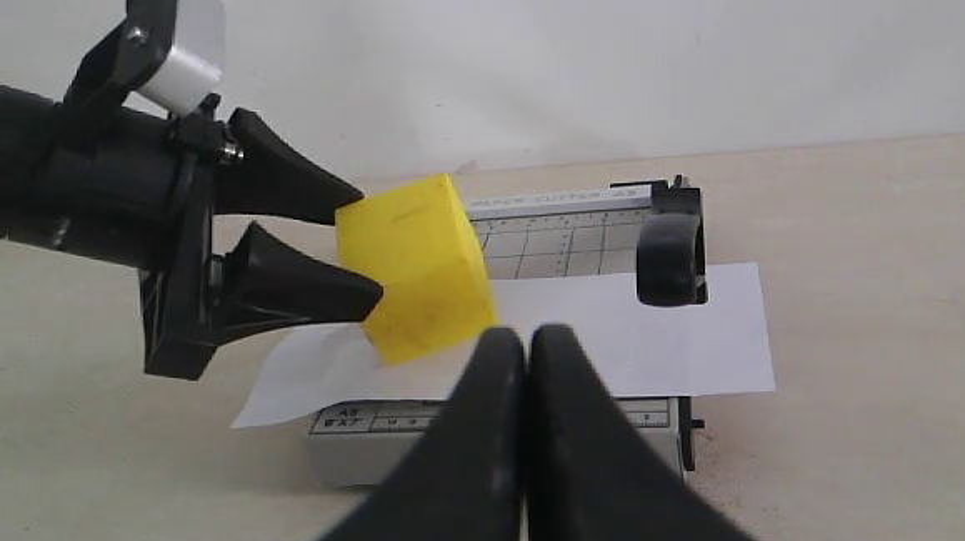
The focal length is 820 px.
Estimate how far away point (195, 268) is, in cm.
30.2
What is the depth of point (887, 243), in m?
0.520
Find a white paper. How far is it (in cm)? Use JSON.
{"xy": [694, 350], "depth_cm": 39.5}
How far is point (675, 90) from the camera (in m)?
0.663
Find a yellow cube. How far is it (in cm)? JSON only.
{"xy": [409, 237], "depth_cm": 40.1}
